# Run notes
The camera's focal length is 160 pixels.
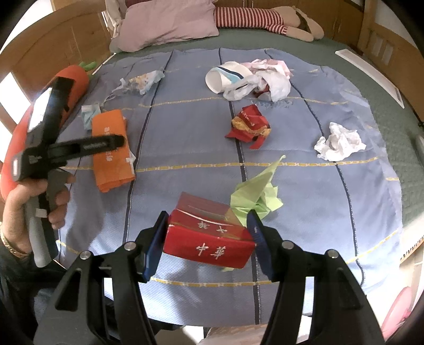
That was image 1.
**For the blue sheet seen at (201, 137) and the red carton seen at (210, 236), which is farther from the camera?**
blue sheet

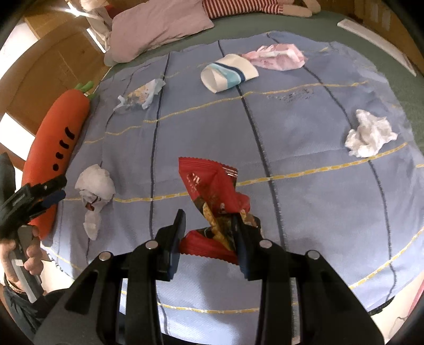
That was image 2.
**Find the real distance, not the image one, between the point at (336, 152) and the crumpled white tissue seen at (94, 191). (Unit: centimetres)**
36

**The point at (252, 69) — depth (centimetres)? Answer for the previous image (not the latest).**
30

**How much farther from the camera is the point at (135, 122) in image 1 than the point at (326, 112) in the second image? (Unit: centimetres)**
9

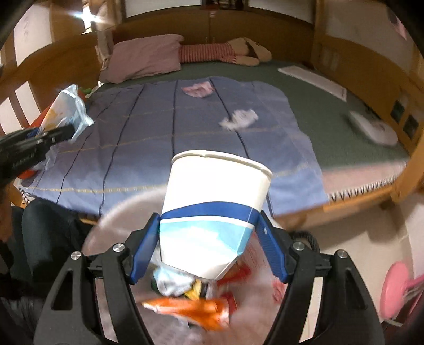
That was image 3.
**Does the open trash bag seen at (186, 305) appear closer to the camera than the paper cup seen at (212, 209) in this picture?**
no

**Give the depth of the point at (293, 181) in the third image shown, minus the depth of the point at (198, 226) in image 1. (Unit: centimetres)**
21

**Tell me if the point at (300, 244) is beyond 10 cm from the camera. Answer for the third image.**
no

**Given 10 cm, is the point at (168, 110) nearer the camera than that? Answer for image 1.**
no

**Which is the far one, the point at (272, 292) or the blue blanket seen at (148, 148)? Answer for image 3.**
blue blanket seen at (148, 148)

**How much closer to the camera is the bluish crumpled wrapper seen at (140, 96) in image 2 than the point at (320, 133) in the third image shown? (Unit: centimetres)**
12

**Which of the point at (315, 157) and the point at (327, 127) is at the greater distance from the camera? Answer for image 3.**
point at (327, 127)

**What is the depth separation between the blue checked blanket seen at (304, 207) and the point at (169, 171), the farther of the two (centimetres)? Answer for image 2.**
7

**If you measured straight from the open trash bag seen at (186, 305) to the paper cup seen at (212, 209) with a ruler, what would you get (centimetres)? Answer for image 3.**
18

